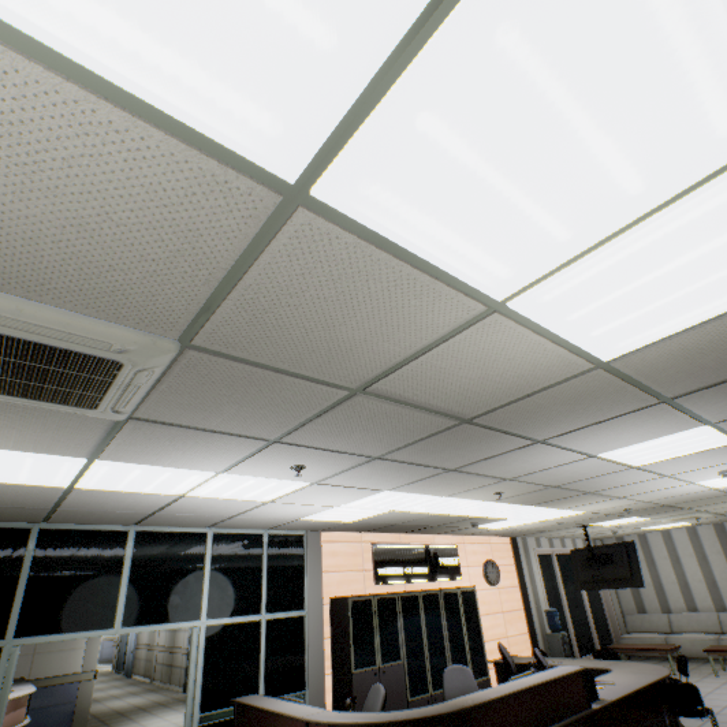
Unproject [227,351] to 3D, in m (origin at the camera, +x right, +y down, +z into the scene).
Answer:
(-0.64, -0.05, 2.08)

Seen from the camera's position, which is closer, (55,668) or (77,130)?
(77,130)

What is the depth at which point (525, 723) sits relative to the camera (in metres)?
4.28

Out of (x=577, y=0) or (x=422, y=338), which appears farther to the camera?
(x=422, y=338)

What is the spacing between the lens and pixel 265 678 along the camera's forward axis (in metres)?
6.11

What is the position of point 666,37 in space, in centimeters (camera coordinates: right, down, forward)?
(68, -73, 103)

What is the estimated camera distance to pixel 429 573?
8.74 m

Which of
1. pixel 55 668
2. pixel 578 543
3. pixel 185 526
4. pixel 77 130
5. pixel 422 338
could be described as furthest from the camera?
pixel 578 543

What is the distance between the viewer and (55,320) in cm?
173

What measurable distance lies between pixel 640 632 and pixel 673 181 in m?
15.4

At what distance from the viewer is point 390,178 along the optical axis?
1.30m

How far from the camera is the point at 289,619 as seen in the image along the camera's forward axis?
6671mm

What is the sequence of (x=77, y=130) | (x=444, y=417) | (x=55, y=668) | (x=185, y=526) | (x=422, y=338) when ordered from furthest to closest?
1. (x=55, y=668)
2. (x=185, y=526)
3. (x=444, y=417)
4. (x=422, y=338)
5. (x=77, y=130)

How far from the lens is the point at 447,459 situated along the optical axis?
13.2ft

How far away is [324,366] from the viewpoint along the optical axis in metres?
2.28

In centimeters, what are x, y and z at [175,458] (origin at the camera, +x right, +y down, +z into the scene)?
(-148, 76, 344)

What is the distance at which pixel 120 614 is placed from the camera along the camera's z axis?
5.39 m

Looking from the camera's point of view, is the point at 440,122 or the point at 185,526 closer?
the point at 440,122

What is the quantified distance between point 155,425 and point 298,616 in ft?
17.8

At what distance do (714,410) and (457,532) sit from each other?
6.83 m

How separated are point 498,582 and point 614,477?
5.90m

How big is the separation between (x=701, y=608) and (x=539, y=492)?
10189mm

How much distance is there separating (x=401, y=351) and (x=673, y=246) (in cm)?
117
